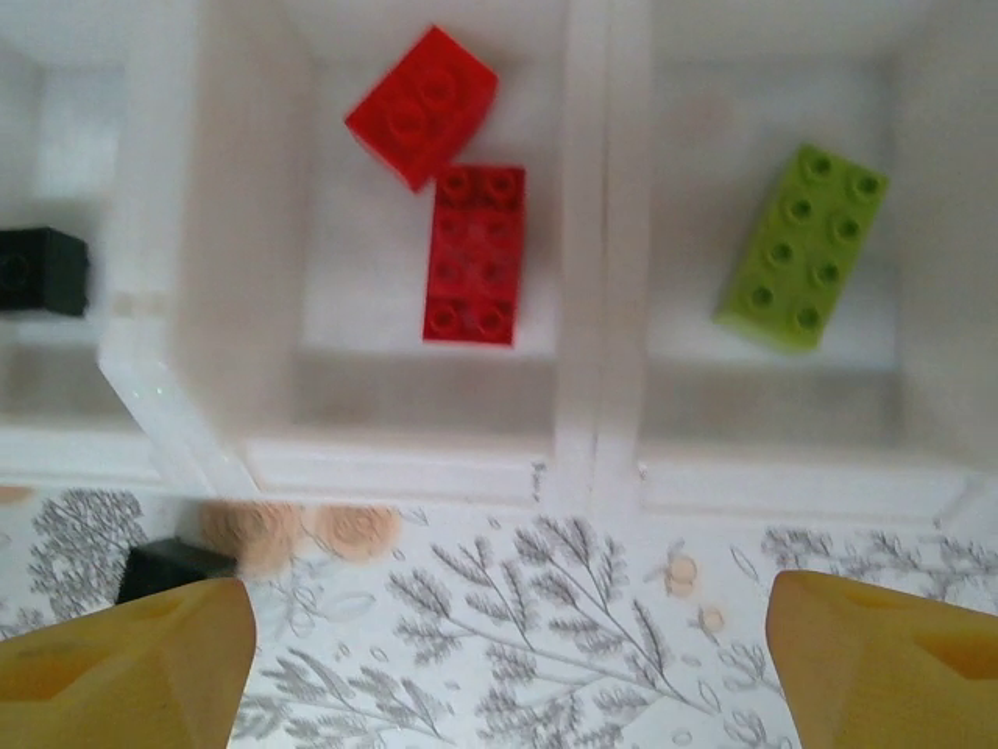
<question>If the black cube at x=39, y=269 were spun around to face directly away from the green brick at x=802, y=244, which side of the picture would it be facing, right or left?</question>
<answer>left</answer>
<question>Is a leftward sweep from the image centre the one that risks meeting the black cube at x=39, y=269?</question>
<answer>yes</answer>
<question>Which half of the photo could be discarded by mistake without losing the green brick at x=802, y=244, left or right?</question>
<answer>left</answer>
